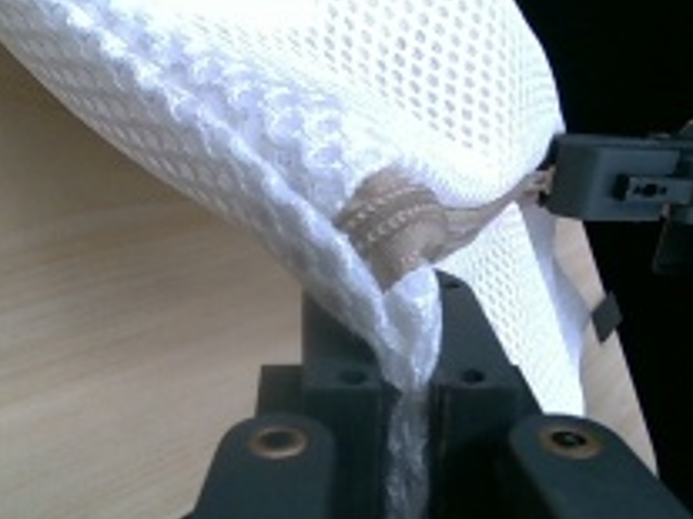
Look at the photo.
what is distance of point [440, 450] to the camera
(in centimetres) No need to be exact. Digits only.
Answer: 8
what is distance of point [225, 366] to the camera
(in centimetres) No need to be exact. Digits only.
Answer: 21
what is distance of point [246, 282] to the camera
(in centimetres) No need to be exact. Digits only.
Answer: 22
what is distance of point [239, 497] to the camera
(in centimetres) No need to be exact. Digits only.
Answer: 6
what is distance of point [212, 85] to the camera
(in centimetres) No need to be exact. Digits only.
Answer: 10
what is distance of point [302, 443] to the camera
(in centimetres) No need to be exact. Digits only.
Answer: 7
